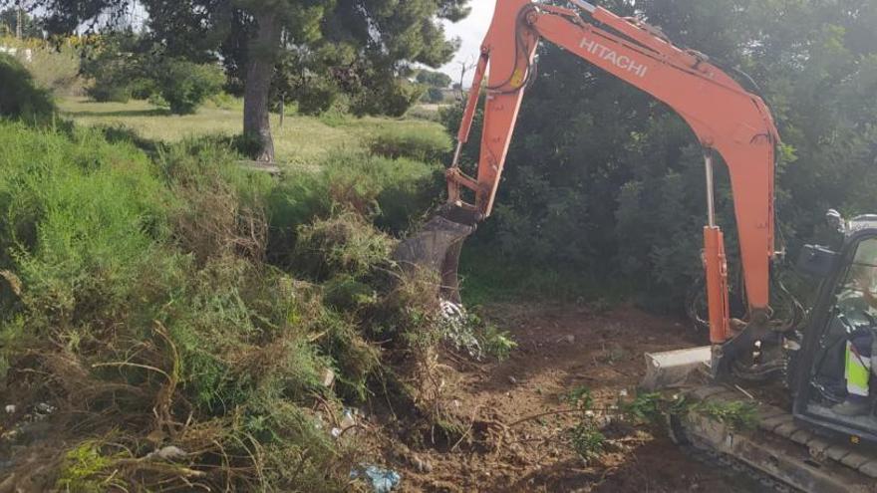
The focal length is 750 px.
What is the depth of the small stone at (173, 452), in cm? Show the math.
Edges: (154, 453), (187, 453)
Physical size ≈ 17.5 cm
Size in the image = 187 − 154 = 33 px
Distance from the camera = focal length × physical size ÷ size in the image = 750 × 17.5 ÷ 33 = 397.7 cm
